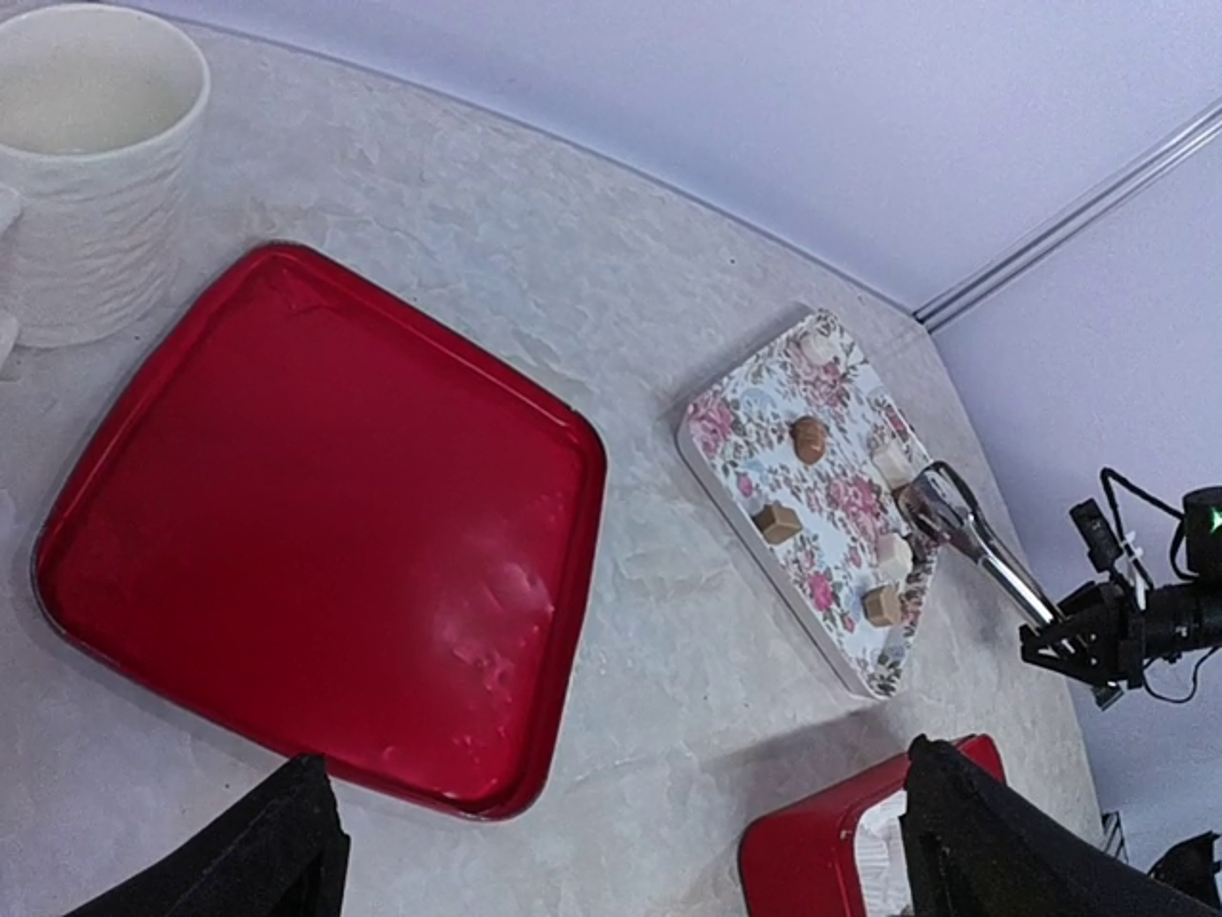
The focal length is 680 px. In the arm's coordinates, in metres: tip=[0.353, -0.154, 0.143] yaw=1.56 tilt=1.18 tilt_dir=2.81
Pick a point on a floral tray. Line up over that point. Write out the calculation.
Floral tray: pixel (736, 444)
Spot straight below the gripper: (359, 823)
Offset right in the picture ≈ 0.191 m
Offset up in the picture ≈ 0.226 m
Picture right, in the arm's axes = (cos(yaw), sin(yaw)) = (cos(1.56), sin(1.56)) = (0.011, 1.000)
Picture up, in the arm's axes = (-sin(yaw), cos(yaw)) = (-1.000, 0.011)
Move = offset right * picture right + offset up * picture up = 0.191 * (0.011, 1.000) + 0.226 * (-1.000, 0.011) = (-0.224, 0.193) m
Target = tip + move = (0.353, -0.154) + (-0.224, 0.193) = (0.129, 0.039) m
Length of the move = sqrt((-0.224)^2 + 0.193^2) = 0.296 m
Lined up before moving (within 0.02 m)? 0.296 >= 0.02, so no
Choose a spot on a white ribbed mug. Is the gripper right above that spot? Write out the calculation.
White ribbed mug: pixel (104, 85)
Spot straight below the gripper: (359, 823)
Offset right in the picture ≈ -0.175 m
Offset up in the picture ≈ 0.199 m
Picture right, in the arm's axes = (cos(yaw), sin(yaw)) = (cos(1.56), sin(1.56)) = (0.011, 1.000)
Picture up, in the arm's axes = (-sin(yaw), cos(yaw)) = (-1.000, 0.011)
Move = offset right * picture right + offset up * picture up = -0.175 * (0.011, 1.000) + 0.199 * (-1.000, 0.011) = (-0.201, -0.173) m
Target = tip + move = (0.353, -0.154) + (-0.201, -0.173) = (0.152, -0.327) m
Length of the move = sqrt((-0.201)^2 + (-0.173)^2) = 0.265 m
Lined up (within 0.02 m)? 0.265 >= 0.02, so no
